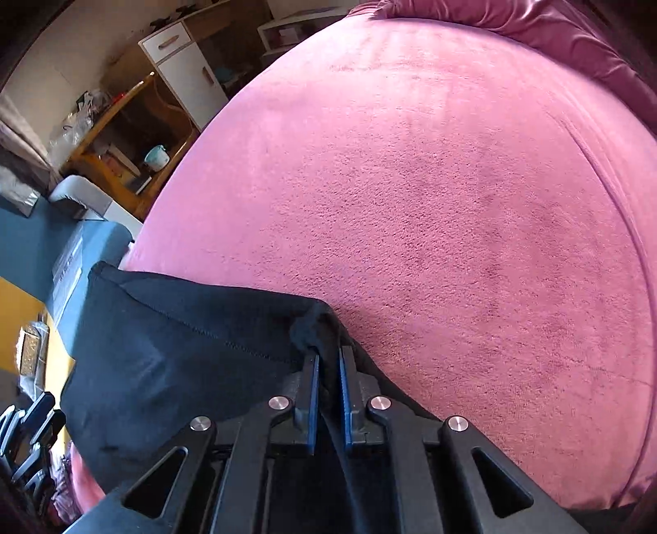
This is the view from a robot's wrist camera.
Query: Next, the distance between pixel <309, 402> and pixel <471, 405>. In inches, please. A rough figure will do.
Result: approximately 3 in
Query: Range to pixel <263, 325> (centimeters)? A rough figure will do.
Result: approximately 13 cm
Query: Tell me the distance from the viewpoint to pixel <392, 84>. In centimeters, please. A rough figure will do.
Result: approximately 22 cm
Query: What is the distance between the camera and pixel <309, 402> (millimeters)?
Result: approximately 76 mm
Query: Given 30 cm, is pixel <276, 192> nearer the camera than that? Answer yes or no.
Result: yes
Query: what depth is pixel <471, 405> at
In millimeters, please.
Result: approximately 94 mm
